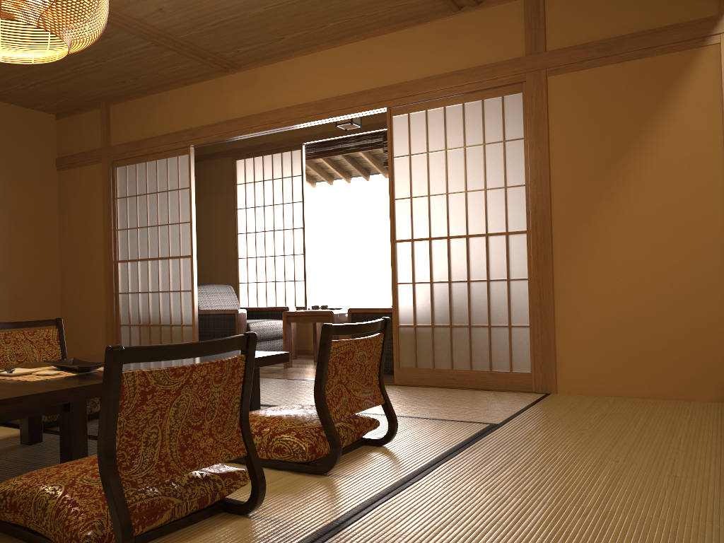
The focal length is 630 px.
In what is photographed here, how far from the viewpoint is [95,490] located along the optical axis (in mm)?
1665

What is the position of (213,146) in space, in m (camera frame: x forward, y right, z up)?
(7.43, -1.76, 1.64)

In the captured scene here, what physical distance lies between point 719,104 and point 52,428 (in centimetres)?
390

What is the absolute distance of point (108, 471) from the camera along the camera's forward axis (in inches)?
58.6

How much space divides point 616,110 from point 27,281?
528cm

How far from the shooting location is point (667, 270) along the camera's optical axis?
351 cm

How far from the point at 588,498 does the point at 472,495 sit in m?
0.35

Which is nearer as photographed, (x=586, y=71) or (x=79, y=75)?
(x=586, y=71)

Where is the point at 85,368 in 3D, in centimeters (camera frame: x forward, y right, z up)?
(253, -111, -34)

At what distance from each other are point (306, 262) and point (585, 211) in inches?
143

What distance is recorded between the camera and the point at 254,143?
23.4 ft

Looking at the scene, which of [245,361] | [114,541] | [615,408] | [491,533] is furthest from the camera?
[615,408]

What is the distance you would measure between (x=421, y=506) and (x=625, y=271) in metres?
2.30

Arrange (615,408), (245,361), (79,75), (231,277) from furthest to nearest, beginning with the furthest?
(231,277) > (79,75) > (615,408) > (245,361)

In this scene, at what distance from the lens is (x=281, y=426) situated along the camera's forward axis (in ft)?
7.85

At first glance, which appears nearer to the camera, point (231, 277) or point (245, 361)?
point (245, 361)

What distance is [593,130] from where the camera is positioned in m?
3.70

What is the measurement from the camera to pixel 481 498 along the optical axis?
1.95 metres

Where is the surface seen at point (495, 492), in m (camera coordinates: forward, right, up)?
(2.01, 0.43, -0.67)

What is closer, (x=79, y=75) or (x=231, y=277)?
(x=79, y=75)

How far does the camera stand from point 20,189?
19.4 ft

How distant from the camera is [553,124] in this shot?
12.5 feet

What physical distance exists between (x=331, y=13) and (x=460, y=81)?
97 cm
